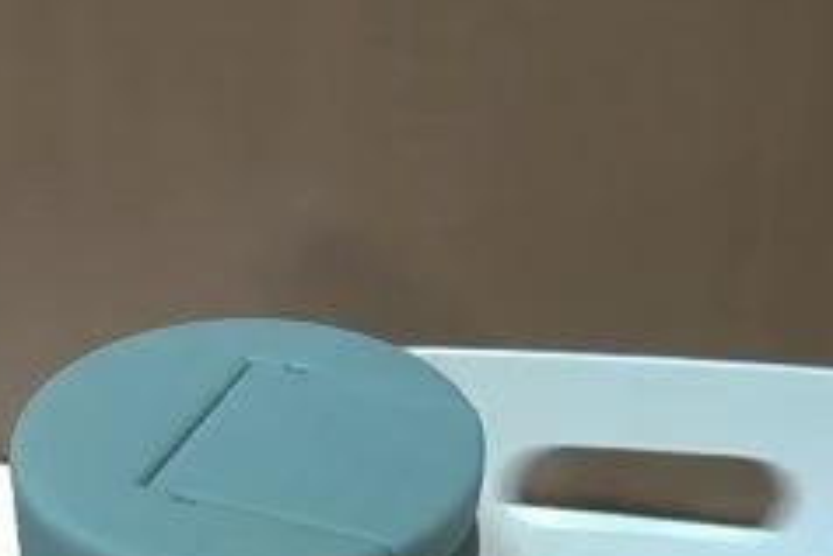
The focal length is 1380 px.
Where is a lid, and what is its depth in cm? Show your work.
Position in the image: (243, 487)
Edges: (19, 531), (474, 531)
Size in the image = 474 − 19 = 455 px
Physical size ≈ 4.0 cm
Depth = focal length × physical size / size in the image = 1380 × 4.0 / 455 = 12.1 cm
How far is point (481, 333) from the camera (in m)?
0.48
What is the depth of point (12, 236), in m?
0.49
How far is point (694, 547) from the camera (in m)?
0.41
